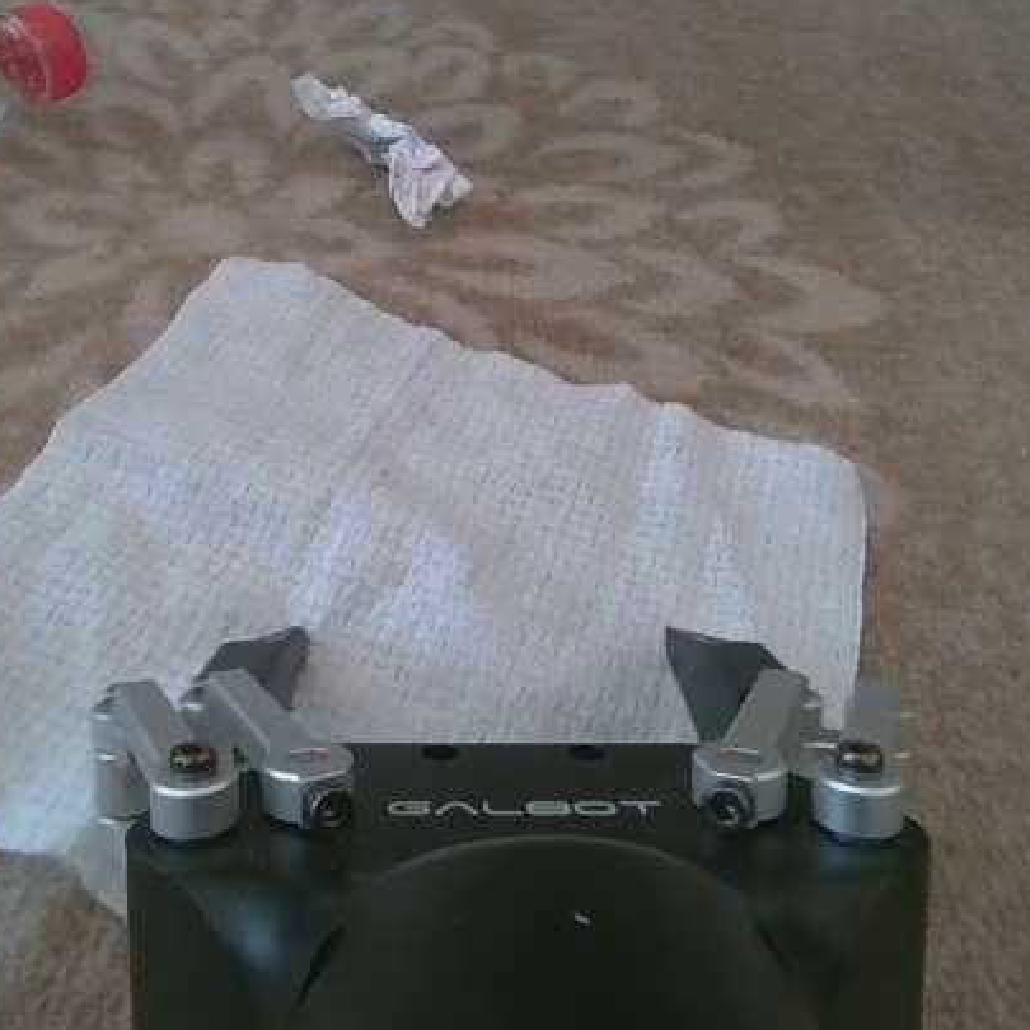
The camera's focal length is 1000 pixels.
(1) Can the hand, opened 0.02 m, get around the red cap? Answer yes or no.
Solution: no
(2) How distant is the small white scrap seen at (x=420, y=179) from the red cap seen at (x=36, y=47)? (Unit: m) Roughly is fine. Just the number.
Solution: 0.14
